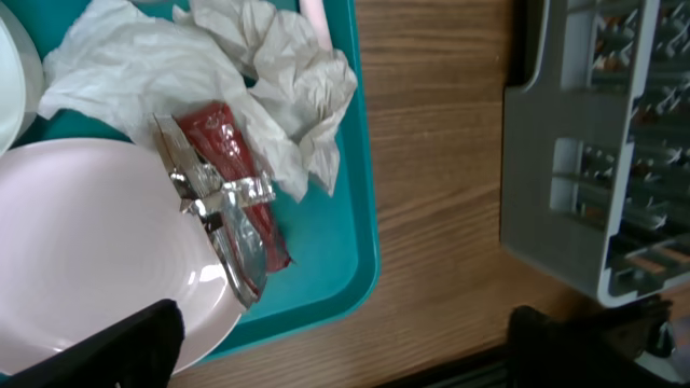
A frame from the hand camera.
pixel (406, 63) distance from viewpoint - 267 mm.
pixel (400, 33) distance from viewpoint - 259 mm.
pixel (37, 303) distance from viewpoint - 237 mm.
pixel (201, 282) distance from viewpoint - 268 mm.
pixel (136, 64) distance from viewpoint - 183 mm.
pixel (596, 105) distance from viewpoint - 228 mm.
